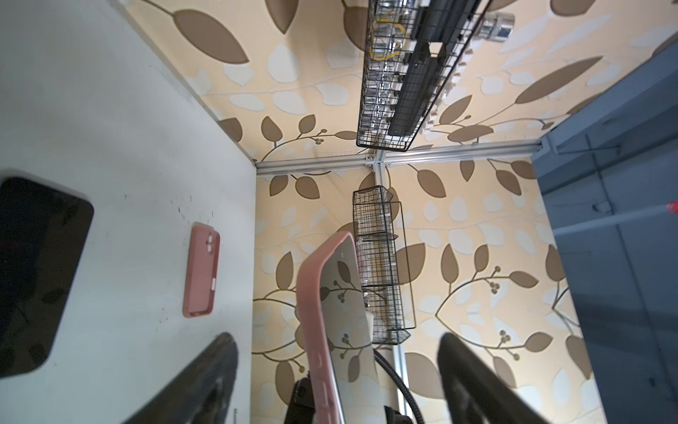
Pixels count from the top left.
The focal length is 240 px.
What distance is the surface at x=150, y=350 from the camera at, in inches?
Around 12.7 inches.
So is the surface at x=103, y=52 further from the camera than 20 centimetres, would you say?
Yes.
